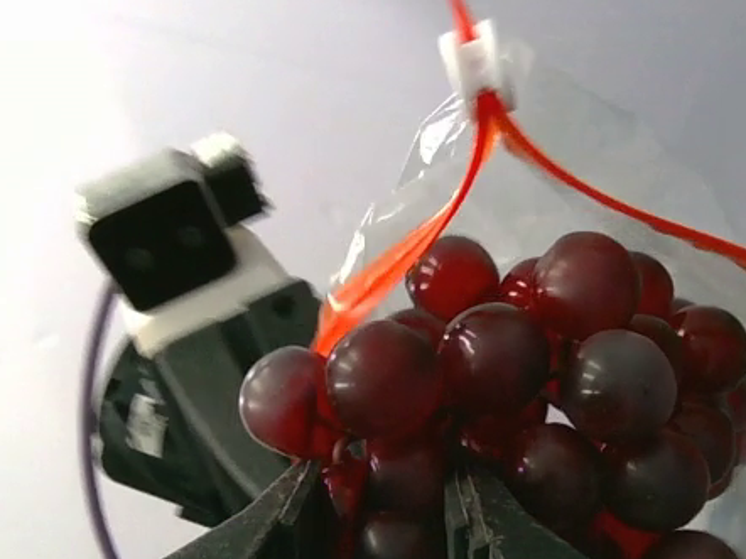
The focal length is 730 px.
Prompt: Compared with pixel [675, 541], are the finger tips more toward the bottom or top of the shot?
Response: top

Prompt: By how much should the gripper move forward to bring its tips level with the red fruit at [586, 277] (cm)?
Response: 1.9

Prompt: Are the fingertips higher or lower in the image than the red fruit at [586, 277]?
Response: lower

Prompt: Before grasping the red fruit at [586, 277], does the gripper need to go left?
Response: nope

